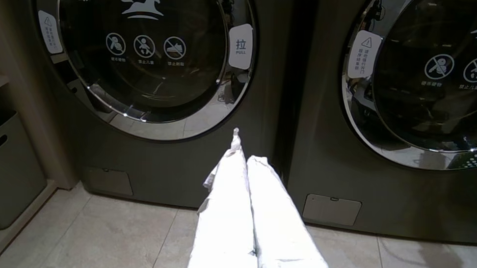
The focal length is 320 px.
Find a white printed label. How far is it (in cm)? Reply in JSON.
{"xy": [363, 54], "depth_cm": 68.7}
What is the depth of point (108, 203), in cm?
117.0
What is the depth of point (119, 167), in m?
1.060
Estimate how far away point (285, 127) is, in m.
0.914
